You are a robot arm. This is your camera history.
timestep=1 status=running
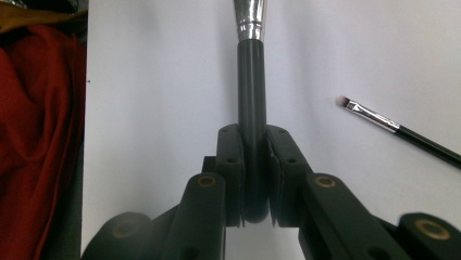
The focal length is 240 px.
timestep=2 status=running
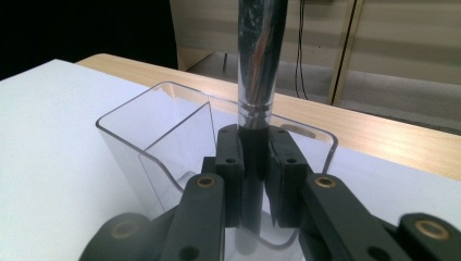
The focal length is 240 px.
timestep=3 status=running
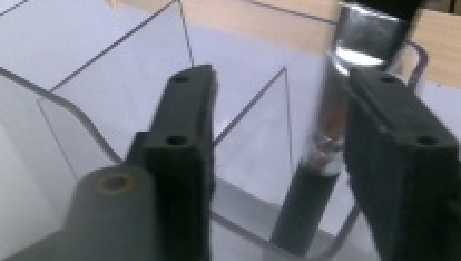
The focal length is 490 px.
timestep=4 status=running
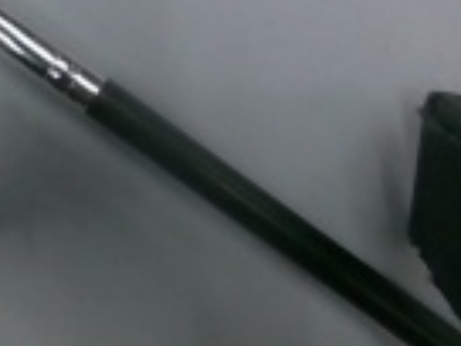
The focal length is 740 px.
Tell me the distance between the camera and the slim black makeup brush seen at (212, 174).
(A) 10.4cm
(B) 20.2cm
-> A
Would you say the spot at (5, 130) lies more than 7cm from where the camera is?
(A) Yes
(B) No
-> A
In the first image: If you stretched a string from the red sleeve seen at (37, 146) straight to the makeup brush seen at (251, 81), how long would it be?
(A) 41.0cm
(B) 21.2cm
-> B
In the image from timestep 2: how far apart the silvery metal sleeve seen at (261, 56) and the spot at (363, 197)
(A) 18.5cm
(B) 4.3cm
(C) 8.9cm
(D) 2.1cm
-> A
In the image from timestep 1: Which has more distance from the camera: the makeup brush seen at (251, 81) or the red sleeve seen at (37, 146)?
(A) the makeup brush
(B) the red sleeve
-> B
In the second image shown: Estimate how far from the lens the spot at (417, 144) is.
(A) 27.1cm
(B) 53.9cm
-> A
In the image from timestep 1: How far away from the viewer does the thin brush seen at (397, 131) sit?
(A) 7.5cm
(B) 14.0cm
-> B
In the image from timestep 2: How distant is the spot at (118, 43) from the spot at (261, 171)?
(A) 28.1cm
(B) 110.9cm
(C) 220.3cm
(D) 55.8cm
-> B
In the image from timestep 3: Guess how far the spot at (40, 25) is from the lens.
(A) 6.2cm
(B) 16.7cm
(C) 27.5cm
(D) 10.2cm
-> B
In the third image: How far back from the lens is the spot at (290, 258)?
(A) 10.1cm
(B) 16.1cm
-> A
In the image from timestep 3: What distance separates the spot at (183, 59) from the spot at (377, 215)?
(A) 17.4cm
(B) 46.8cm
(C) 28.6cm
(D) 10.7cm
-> D
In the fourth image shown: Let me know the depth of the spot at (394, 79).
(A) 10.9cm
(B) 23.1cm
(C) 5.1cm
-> A
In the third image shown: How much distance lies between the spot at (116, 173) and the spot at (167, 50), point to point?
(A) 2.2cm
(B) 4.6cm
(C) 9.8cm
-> C
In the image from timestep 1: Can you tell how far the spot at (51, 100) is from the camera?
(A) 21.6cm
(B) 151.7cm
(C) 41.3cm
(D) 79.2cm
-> A
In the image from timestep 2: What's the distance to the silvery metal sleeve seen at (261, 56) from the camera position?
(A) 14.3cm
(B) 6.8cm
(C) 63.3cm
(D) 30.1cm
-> B
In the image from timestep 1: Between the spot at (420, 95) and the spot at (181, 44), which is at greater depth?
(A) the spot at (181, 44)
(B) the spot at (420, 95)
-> A
